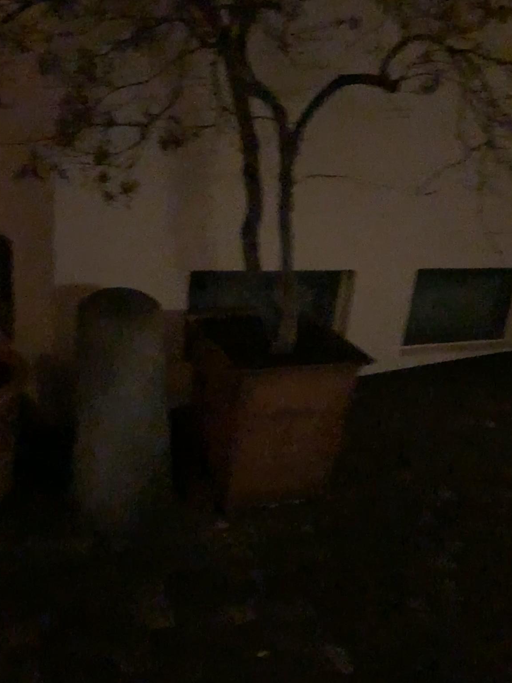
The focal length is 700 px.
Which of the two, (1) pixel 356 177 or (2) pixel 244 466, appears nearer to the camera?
(2) pixel 244 466

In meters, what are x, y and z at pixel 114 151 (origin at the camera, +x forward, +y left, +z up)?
(1.84, 0.36, 0.49)

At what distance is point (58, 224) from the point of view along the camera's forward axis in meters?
2.45

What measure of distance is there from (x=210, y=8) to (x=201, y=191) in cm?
79

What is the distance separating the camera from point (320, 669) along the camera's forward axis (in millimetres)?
1797

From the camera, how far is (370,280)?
10.1 feet

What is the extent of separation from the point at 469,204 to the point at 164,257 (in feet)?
4.69

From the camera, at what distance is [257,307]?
2767 millimetres

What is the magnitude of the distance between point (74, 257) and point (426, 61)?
1.33m

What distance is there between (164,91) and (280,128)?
1.16 feet

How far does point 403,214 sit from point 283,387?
116cm

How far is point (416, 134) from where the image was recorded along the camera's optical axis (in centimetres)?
283

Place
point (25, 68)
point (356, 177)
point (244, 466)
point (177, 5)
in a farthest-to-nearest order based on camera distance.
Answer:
point (356, 177), point (244, 466), point (177, 5), point (25, 68)

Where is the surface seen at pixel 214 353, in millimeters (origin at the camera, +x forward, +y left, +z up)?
(2368, 140, -42)

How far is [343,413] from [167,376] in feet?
3.03

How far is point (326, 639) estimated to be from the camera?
1.90 meters

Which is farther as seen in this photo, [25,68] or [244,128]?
[244,128]

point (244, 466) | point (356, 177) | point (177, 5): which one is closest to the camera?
point (177, 5)

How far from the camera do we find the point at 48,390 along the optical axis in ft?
8.57

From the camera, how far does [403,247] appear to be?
307cm

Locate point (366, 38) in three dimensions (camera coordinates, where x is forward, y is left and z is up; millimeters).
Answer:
(2016, -316, 862)

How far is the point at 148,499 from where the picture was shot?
234 cm
